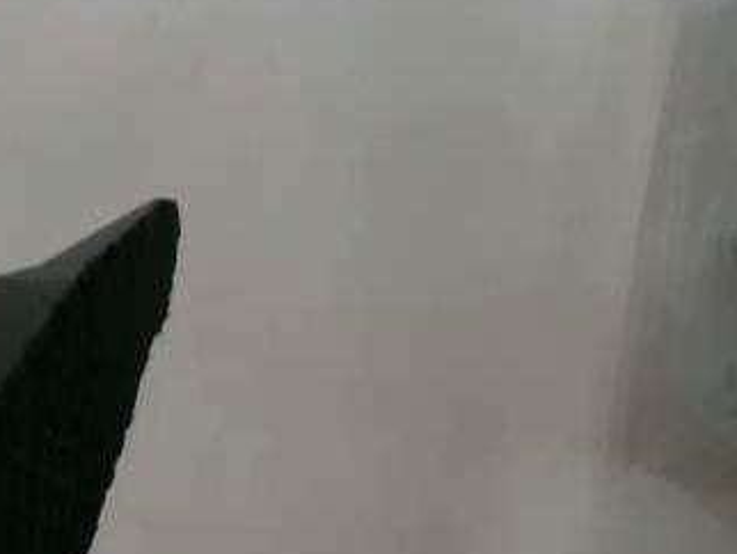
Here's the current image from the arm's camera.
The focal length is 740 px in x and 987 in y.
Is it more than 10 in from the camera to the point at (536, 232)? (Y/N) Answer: Y
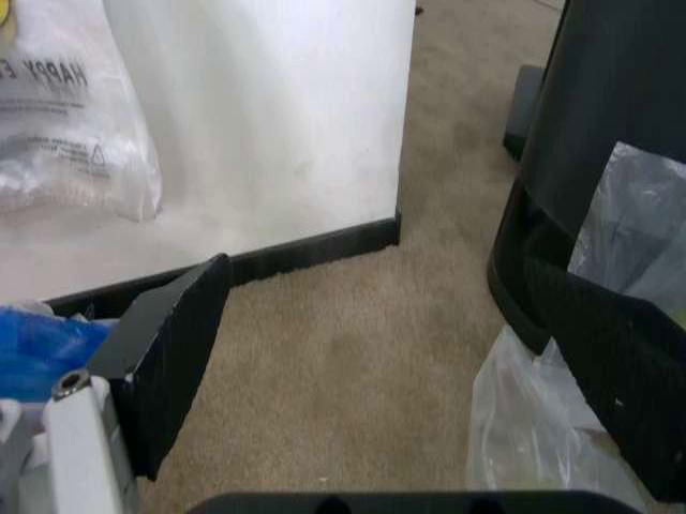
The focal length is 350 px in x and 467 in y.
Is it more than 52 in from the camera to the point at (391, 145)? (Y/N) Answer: N
